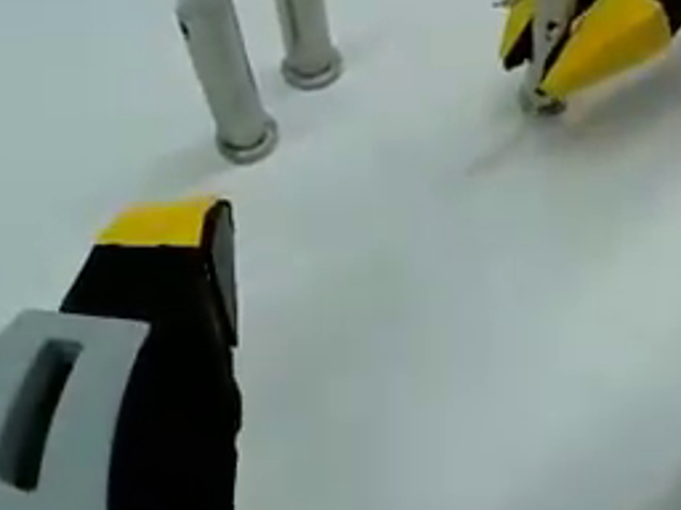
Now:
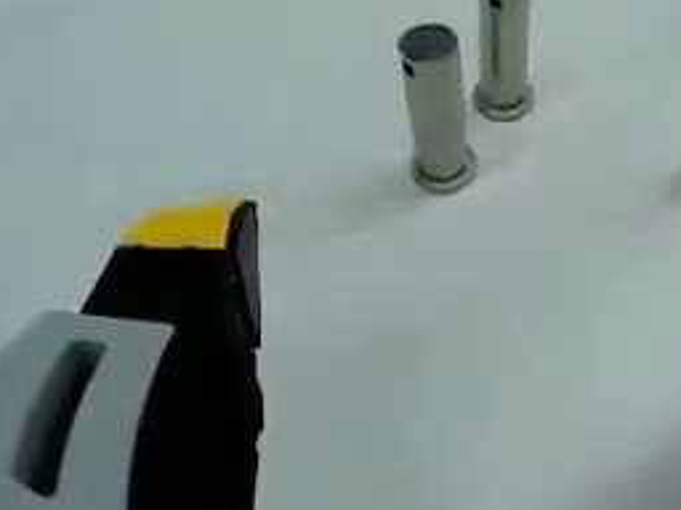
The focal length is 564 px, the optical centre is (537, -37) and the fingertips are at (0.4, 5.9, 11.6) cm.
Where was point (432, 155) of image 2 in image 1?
[230, 124]
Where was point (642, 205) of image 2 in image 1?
[447, 166]
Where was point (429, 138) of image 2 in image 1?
[223, 106]
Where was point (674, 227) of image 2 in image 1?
[488, 188]
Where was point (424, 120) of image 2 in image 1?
[214, 88]
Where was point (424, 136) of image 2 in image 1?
[218, 105]
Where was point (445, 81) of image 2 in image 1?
[225, 42]
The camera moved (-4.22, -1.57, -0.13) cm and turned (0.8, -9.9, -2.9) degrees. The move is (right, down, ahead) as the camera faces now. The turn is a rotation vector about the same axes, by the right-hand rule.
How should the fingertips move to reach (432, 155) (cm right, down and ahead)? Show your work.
Match in image 1: (230, 124)
Lens distortion: too large to triangulate
Depth by eye ≈ 19.0 cm
Right of the camera ≈ -3.7 cm
Down from the camera ≈ 6.8 cm
From the fingertips = (right, down, depth) - fingertips = (-3.7, 6.8, 19.0) - (0.4, 5.9, 11.6) = (-4.1, 0.9, 7.4) cm
Is that point where the fingertips would close? no
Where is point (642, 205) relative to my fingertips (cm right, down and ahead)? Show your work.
Match in image 1: (447, 166)
Lens distortion: too large to triangulate
Depth by eye ≈ 19.5 cm
Right of the camera ≈ 3.9 cm
Down from the camera ≈ 9.1 cm
From the fingertips = (right, down, depth) - fingertips = (3.9, 9.1, 19.5) - (0.4, 5.9, 11.6) = (3.5, 3.2, 7.9) cm
Is that point where the fingertips would close? no
